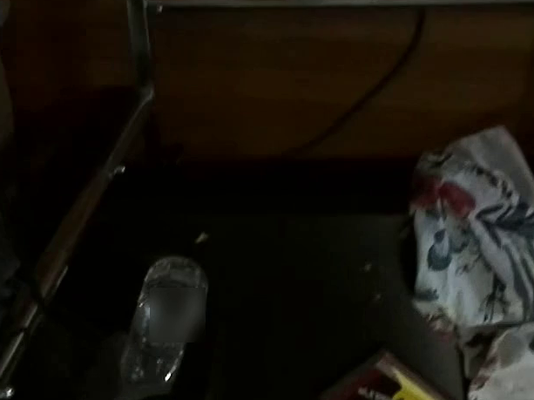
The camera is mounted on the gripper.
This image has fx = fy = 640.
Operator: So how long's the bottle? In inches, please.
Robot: 5.4 inches
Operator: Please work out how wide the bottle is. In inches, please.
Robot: 2.5 inches
